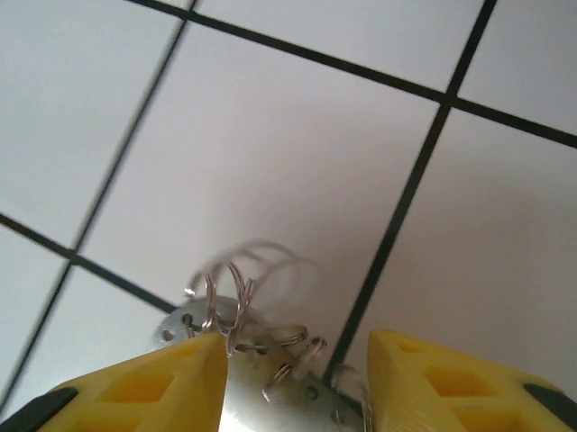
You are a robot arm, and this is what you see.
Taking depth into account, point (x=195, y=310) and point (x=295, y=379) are 3.9 centimeters apart.
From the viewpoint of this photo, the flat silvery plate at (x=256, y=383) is 10.9 centimeters away.
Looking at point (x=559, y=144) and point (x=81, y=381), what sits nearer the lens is point (x=81, y=381).
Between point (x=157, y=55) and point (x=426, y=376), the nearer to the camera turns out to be point (x=426, y=376).
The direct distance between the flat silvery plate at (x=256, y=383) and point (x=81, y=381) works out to 5.4 centimeters.
